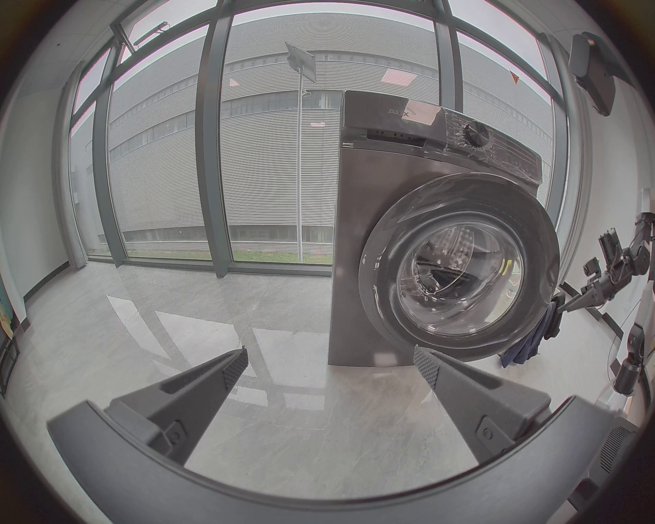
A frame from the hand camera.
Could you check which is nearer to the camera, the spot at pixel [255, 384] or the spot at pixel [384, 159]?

The spot at pixel [384, 159] is in front.

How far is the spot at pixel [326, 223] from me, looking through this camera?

Roughly 113.7 cm from the viewpoint.

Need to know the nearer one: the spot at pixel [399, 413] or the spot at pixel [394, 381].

The spot at pixel [399, 413], by the look of it.

